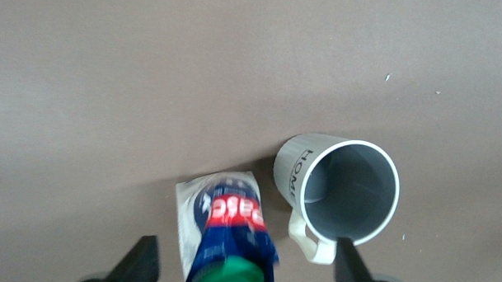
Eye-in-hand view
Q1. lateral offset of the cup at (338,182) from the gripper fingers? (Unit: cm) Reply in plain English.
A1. The lateral offset of the cup at (338,182) from the gripper fingertips is 8.4 cm to the right.

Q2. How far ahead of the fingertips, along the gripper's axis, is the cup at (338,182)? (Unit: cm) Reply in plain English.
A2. Ignoring sideways offset, the cup at (338,182) is ahead of the fingertips along the gripper's axis by 16.5 cm.

